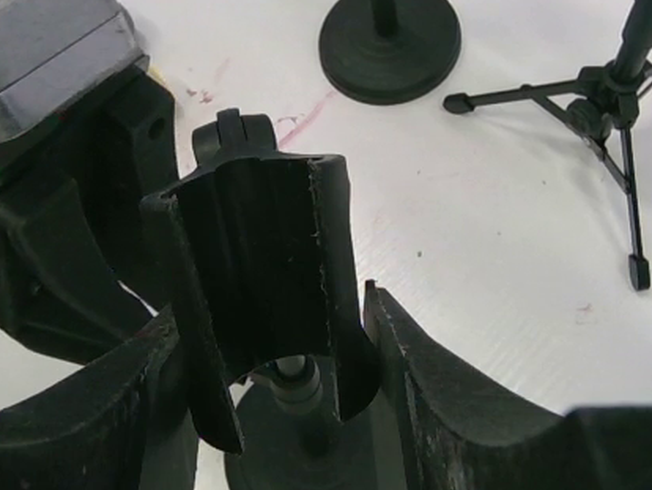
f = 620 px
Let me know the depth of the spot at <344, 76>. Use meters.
It's roughly 0.469m from the lens.

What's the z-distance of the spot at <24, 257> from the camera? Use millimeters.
168mm.

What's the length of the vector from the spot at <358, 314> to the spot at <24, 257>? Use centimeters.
roughly 10.7cm

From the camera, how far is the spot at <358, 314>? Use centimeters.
It's 10.8cm away.

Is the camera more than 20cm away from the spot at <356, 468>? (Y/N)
N

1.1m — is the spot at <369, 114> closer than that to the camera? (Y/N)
Y

